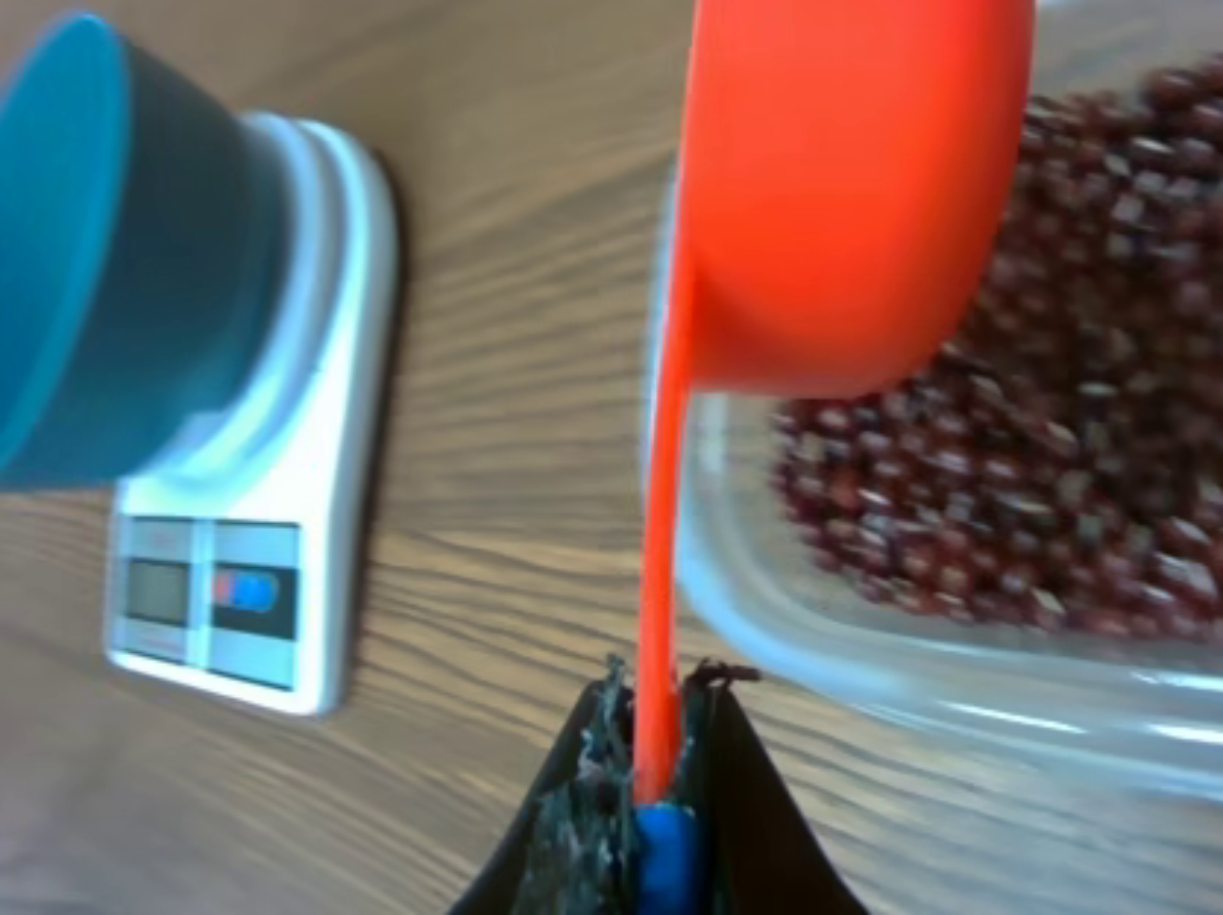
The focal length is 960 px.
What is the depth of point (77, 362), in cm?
26.8
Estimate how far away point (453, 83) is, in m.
0.36
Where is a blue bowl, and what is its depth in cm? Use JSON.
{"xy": [101, 294], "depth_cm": 26.5}
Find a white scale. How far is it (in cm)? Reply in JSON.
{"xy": [233, 564], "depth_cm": 34.3}
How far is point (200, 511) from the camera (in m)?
0.36
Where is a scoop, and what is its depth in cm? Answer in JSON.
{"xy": [857, 74], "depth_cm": 8.8}
